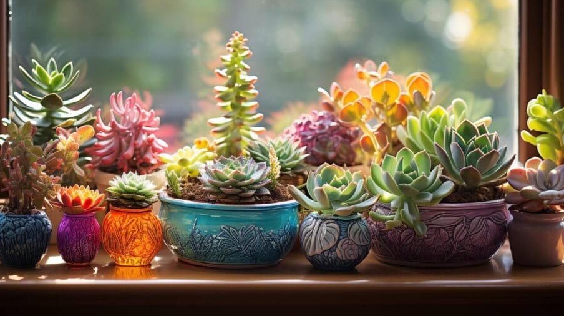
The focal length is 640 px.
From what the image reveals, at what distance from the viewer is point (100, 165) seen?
1.10 metres

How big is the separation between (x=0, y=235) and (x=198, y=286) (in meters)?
0.31

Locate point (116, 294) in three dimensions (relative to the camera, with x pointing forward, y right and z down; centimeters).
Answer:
(86, -22, 18)

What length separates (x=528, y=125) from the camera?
1076 mm

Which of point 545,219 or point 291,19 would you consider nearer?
point 545,219

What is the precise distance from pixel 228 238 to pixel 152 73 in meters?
0.43

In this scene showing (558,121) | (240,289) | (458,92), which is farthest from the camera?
(458,92)

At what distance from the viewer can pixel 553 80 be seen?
3.86 ft

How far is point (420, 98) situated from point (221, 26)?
40 cm

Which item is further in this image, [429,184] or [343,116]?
[343,116]

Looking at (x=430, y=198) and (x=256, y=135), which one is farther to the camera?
(x=256, y=135)

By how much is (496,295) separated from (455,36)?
1.79ft

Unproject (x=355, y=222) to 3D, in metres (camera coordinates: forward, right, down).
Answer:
(0.93, 0.11, 0.09)

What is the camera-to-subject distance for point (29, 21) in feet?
3.87

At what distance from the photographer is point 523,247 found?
998mm

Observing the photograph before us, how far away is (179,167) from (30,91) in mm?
350

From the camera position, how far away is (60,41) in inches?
46.8

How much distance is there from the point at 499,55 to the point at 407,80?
26 centimetres

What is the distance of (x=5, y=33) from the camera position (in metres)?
1.16

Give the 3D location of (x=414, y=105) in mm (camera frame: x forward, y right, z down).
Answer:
(1086, 224, -89)

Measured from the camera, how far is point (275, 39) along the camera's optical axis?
121 cm

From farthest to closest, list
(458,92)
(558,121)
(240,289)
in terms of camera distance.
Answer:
1. (458,92)
2. (558,121)
3. (240,289)

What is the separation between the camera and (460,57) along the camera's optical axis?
124cm
